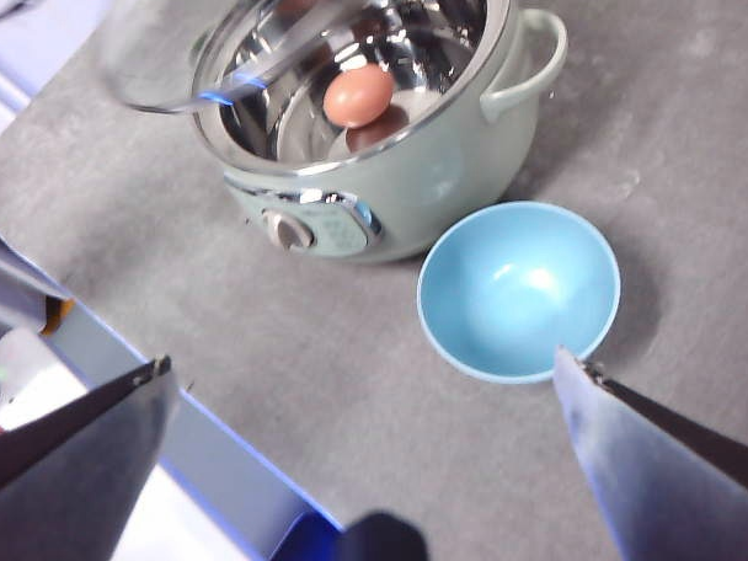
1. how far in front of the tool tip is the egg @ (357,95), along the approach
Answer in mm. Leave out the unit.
325
